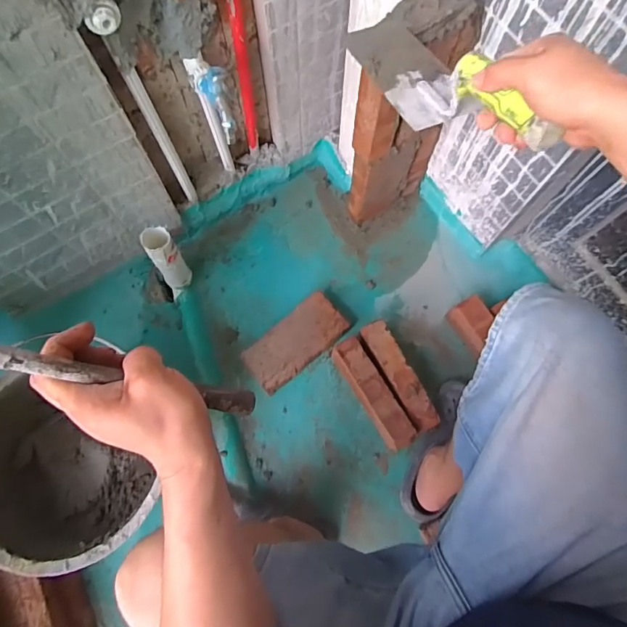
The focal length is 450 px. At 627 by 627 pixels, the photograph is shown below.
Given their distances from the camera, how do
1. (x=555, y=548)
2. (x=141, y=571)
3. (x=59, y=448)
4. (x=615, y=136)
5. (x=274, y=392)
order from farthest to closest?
(x=274, y=392) > (x=59, y=448) > (x=555, y=548) > (x=141, y=571) > (x=615, y=136)

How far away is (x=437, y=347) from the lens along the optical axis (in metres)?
0.951

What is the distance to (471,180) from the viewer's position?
2.798 feet

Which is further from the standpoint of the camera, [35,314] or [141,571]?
[35,314]

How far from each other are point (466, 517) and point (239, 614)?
26.6cm

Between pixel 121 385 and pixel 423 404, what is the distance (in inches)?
23.64

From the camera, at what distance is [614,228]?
72.8cm

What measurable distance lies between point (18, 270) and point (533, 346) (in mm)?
809

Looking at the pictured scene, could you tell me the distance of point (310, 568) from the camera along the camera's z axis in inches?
19.18

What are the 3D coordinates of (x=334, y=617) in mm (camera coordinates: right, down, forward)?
(21, 304, 447)

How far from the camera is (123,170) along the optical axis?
0.727 metres

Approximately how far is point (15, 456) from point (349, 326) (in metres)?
0.625

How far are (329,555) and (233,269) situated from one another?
24.85 inches

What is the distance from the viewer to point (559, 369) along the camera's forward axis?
48.1 centimetres

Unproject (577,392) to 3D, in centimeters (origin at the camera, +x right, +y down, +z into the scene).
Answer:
(27.9, 8.4, 47.5)

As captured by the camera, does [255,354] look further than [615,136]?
Yes

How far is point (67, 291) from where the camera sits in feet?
2.996

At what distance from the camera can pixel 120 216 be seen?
2.671 ft

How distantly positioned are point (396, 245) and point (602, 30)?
0.547m

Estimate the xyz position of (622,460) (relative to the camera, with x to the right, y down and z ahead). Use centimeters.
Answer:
(32.3, 15.4, 46.9)

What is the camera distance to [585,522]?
45.8cm

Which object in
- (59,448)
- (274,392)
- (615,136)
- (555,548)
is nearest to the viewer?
(615,136)

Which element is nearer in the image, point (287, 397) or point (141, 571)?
point (141, 571)
